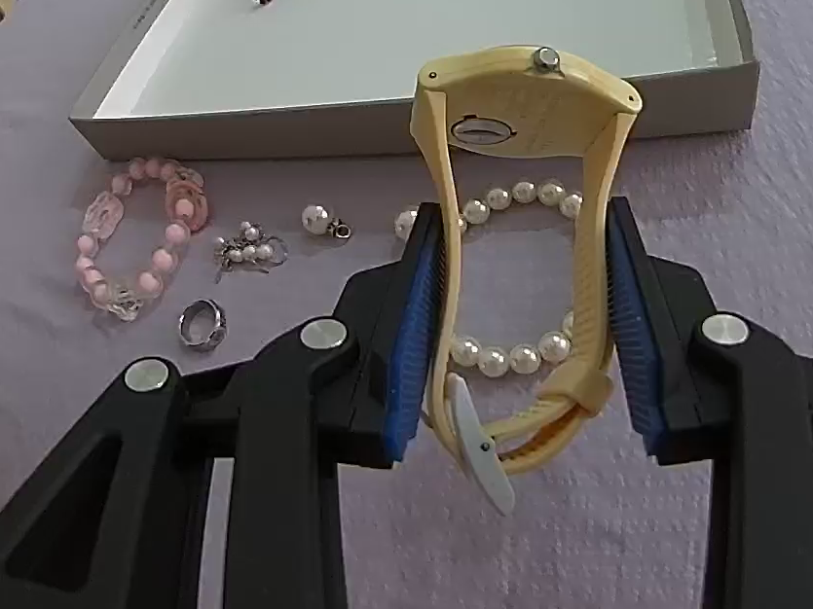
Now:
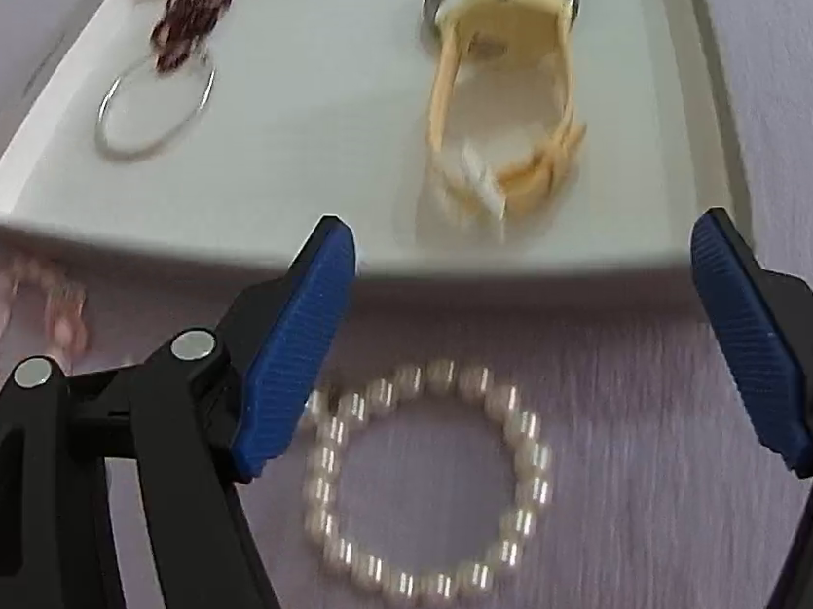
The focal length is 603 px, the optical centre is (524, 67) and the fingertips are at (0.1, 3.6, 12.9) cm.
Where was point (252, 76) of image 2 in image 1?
[344, 2]
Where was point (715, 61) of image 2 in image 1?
out of view
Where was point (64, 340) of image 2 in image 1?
[186, 213]
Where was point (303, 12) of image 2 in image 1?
out of view
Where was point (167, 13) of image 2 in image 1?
out of view
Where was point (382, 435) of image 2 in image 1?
[474, 241]
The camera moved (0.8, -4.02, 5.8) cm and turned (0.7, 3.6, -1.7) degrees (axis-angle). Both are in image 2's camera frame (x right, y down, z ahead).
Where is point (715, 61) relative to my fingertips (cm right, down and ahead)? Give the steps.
In image 1: out of view, so can't triangulate
Depth by eye: about 18.2 cm
Right of the camera: about 6.0 cm
Down from the camera: about -0.2 cm
From the fingertips = (right, down, depth) - fingertips = (6.0, -0.2, 18.2) - (0.1, 3.6, 12.9) = (5.9, -3.8, 5.3) cm
Between the fingers? no
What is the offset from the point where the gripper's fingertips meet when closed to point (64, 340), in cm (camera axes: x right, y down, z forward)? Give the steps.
In image 1: (186, 213)
Lens distortion: too large to triangulate
Depth by eye: about 15.8 cm
Right of the camera: about -17.2 cm
Down from the camera: about 10.2 cm
From the fingertips = (right, down, depth) - fingertips = (-17.2, 10.2, 15.8) - (0.1, 3.6, 12.9) = (-17.3, 6.6, 2.9) cm
Between the fingers? no
